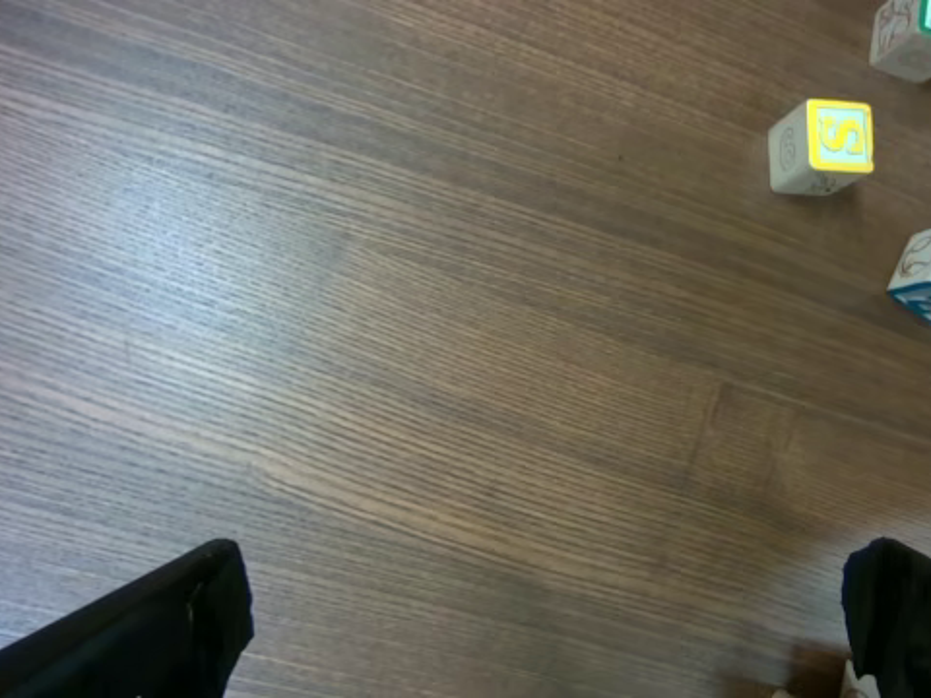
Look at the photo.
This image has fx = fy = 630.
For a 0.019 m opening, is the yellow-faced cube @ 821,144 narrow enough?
No.
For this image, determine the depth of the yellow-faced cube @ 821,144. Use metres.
0.252
